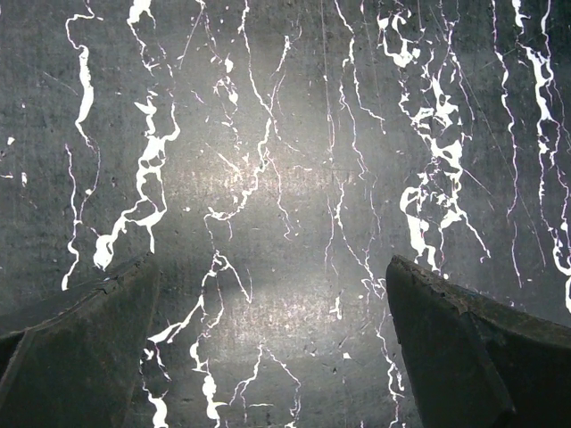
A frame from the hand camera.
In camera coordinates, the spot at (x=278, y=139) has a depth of 26.9 centimeters.
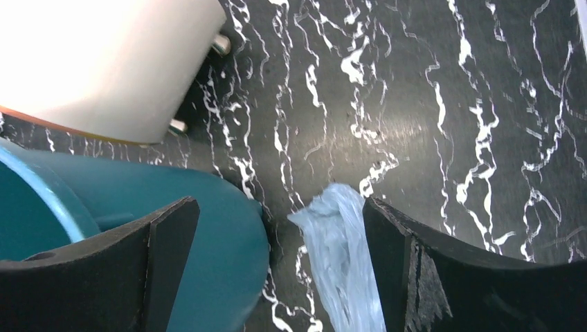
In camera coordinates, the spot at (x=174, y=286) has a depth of 12.3 centimeters.
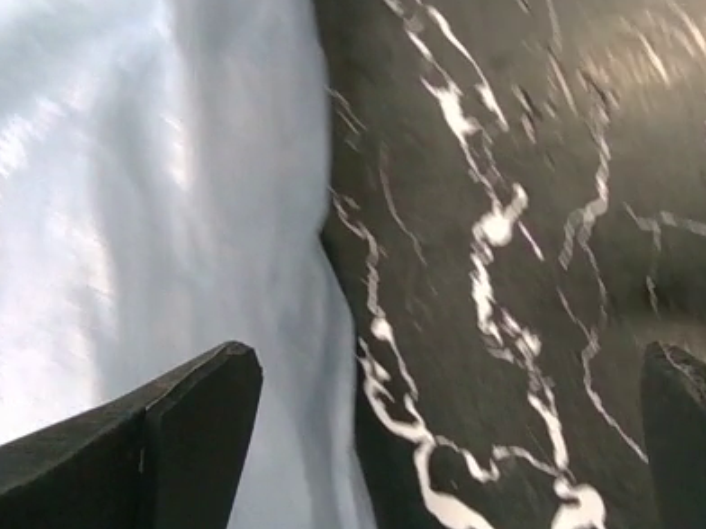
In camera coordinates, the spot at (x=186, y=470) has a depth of 11.9 centimeters.
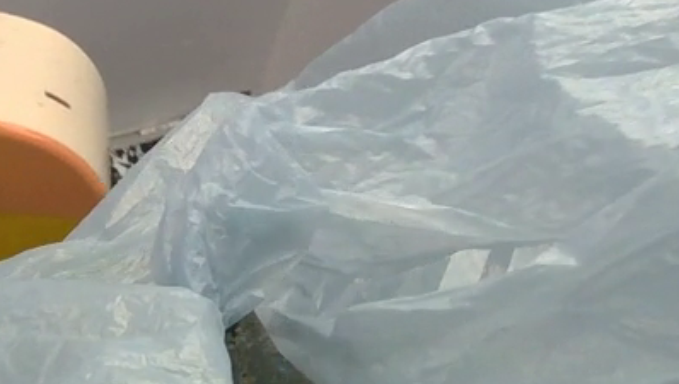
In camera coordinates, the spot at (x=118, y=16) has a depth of 82.9 centimeters.
